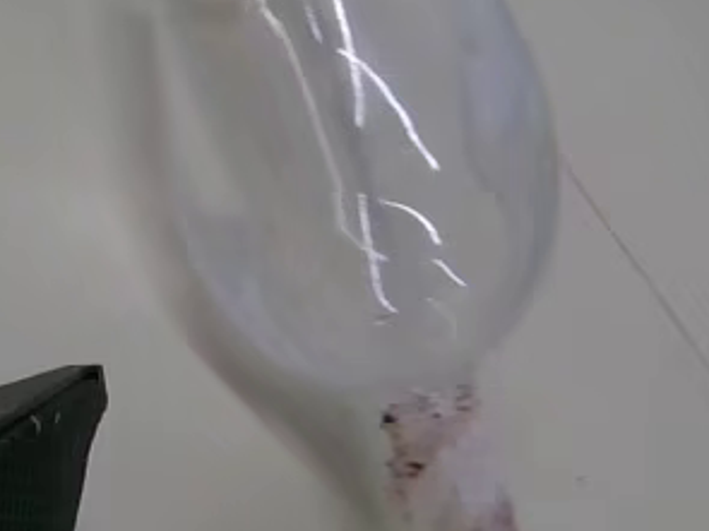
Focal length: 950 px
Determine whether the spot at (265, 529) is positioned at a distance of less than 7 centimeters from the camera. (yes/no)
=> no
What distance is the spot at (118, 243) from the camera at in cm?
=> 18.3
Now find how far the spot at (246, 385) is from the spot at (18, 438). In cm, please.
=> 10.8
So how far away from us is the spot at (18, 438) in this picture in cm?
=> 7.6
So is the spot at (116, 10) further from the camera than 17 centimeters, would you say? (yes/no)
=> yes
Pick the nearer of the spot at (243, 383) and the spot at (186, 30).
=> spot at (243, 383)
